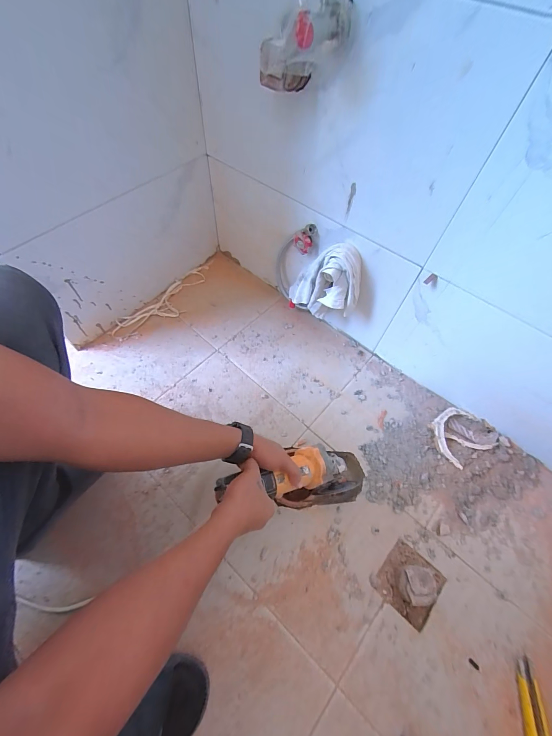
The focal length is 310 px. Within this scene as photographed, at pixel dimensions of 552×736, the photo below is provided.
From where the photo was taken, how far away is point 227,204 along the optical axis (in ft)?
2.726

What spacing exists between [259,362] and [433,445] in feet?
1.464

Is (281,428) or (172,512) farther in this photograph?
(281,428)

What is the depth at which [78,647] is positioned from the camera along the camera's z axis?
0.804 ft

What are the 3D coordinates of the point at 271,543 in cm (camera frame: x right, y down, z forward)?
(-0.8, 33.2, 57.9)

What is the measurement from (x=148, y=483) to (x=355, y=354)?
0.570 meters

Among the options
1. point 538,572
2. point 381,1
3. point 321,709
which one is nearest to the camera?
point 381,1

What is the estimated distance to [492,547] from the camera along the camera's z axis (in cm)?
60.1

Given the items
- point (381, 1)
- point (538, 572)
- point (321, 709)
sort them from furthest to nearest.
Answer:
point (538, 572)
point (321, 709)
point (381, 1)

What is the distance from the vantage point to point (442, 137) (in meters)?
0.425

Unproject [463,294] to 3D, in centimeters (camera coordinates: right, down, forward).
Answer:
(33.3, -13.0, 54.3)

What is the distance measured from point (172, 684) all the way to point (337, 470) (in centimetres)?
40.3

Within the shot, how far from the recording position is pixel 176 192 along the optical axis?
0.731m

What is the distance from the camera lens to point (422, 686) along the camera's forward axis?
489 mm

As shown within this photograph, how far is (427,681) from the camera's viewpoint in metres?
0.492

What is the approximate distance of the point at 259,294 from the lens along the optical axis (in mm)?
903

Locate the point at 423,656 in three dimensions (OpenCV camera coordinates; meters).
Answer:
(0.245, 0.479, 0.508)

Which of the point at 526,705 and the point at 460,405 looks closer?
the point at 526,705

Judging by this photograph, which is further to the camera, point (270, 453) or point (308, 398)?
point (308, 398)

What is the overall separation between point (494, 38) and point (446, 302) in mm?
346

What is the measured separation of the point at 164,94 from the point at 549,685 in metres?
1.299

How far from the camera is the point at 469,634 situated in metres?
0.530

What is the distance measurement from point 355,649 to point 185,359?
26.17 inches
